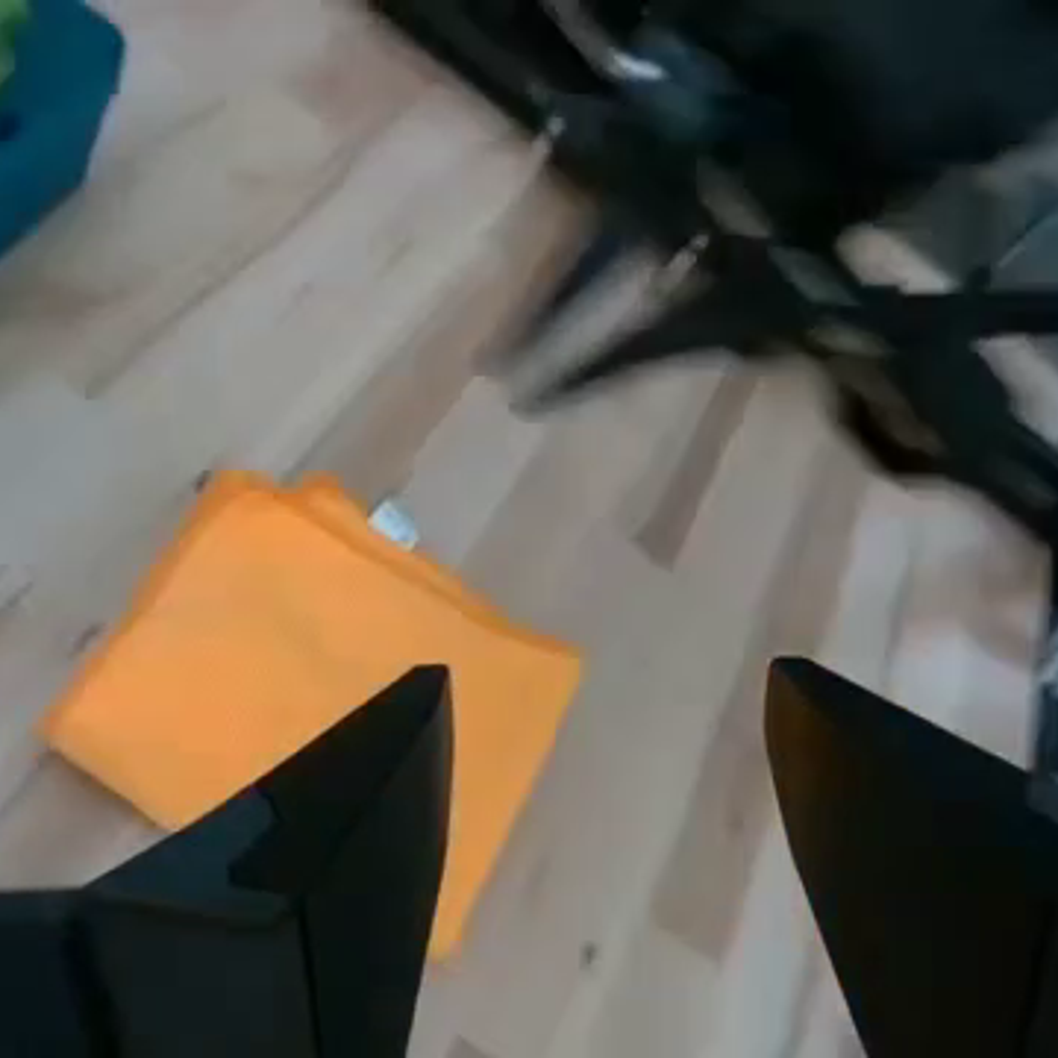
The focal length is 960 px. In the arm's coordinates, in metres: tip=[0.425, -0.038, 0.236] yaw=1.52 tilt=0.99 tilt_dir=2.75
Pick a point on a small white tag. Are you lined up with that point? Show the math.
Small white tag: at (395, 524)
Going straight down, the gripper lands at: (190, 972)
Offset right in the picture ≈ 0.052 m
Offset up in the picture ≈ 0.178 m
Picture right, in the arm's axes = (cos(yaw), sin(yaw)) = (cos(1.52), sin(1.52)) = (0.051, 0.999)
Picture up, in the arm's axes = (-sin(yaw), cos(yaw)) = (-0.999, 0.051)
Move = offset right × picture right + offset up × picture up = 0.052 × (0.051, 0.999) + 0.178 × (-0.999, 0.051) = (-0.175, 0.061) m
Target = tip + move = (0.425, -0.038) + (-0.175, 0.061) = (0.250, 0.023) m
Length of the move = √((-0.175)² + 0.061²) = 0.185 m
Lined up (within 0.02 m)? 0.185 ≥ 0.02, so no
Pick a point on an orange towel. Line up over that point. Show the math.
Orange towel: at (289, 606)
Going straight down, the gripper lands at: (190, 972)
Offset right in the picture ≈ 0.012 m
Offset up in the picture ≈ 0.126 m
Picture right, in the arm's axes = (cos(yaw), sin(yaw)) = (cos(1.52), sin(1.52)) = (0.051, 0.999)
Picture up, in the arm's axes = (-sin(yaw), cos(yaw)) = (-0.999, 0.051)
Move = offset right × picture right + offset up × picture up = 0.012 × (0.051, 0.999) + 0.126 × (-0.999, 0.051) = (-0.125, 0.018) m
Target = tip + move = (0.425, -0.038) + (-0.125, 0.018) = (0.300, -0.020) m
Length of the move = √((-0.125)² + 0.018²) = 0.126 m
Lined up already (within 0.02 m)? 0.126 ≥ 0.02, so no
